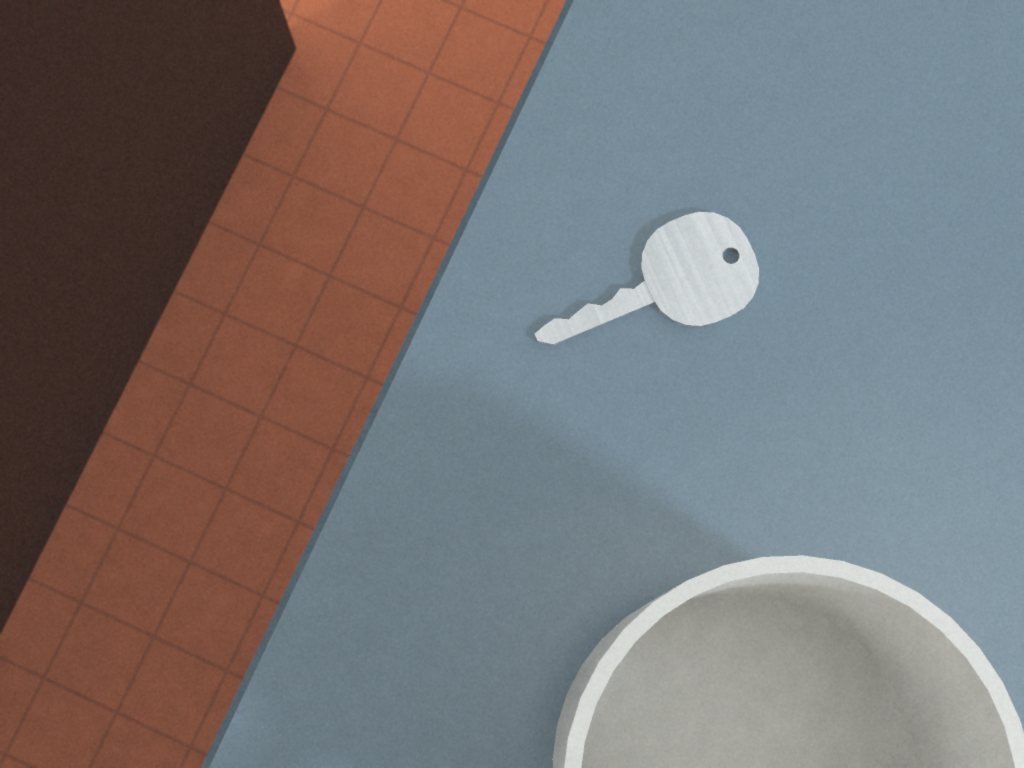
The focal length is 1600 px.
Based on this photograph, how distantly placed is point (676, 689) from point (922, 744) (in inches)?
2.12

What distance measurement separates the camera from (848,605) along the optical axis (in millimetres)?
324

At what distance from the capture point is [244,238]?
1.126m

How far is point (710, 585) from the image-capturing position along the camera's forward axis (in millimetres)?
289

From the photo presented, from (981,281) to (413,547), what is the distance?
0.482 feet

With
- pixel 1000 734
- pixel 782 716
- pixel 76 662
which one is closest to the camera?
pixel 1000 734

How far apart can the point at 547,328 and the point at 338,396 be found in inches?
29.30

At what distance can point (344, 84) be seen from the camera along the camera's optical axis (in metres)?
1.147

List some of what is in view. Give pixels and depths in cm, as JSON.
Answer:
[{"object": "key", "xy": [678, 279], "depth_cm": 37.4}]

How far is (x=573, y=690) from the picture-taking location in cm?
33.4

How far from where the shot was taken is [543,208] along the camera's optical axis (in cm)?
38.1

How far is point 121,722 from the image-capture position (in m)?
1.066

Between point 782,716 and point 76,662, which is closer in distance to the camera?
point 782,716

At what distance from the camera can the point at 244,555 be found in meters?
1.086

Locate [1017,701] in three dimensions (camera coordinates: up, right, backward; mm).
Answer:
(-71, 113, -360)

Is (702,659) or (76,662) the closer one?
(702,659)

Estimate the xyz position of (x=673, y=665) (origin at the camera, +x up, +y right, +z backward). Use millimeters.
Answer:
(-63, 36, -357)

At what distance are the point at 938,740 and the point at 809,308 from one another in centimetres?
10.3
